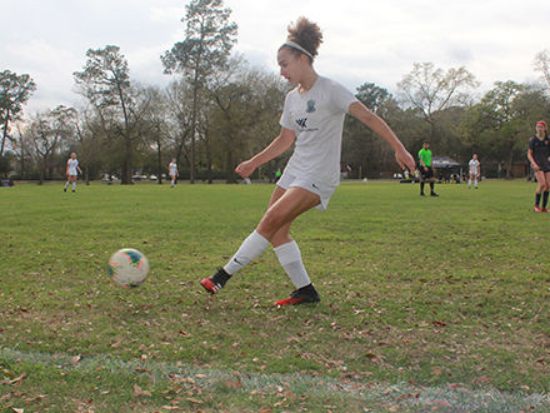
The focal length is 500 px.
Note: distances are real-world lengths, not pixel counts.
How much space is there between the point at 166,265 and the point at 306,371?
11.8 ft

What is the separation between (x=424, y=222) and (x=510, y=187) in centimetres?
2797

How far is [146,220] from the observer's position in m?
11.5

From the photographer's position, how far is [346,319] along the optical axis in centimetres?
400

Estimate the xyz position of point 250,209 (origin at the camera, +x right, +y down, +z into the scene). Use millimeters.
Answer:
(-700, 89, 14567)

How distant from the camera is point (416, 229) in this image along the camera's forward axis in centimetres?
952

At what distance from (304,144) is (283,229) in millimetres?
794

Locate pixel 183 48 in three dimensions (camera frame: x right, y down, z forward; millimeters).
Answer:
(-9821, -16945, 54163)

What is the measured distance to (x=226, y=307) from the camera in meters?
4.39

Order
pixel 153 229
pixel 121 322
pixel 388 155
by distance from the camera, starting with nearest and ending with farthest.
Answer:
pixel 121 322
pixel 153 229
pixel 388 155

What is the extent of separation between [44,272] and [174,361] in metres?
3.35

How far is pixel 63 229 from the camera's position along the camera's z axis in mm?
9870

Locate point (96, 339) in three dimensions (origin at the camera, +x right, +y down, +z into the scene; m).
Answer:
(-1.23, 0.92, 3.53)

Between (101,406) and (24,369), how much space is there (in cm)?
76

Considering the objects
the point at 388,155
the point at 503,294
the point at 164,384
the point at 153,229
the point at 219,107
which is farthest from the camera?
the point at 388,155

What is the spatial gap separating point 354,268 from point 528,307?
212 cm

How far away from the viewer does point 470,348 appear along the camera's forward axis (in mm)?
3322

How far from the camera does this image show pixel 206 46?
5503cm

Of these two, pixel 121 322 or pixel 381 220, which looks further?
pixel 381 220

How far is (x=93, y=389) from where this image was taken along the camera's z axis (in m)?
2.71

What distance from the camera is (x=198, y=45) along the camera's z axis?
5437 centimetres
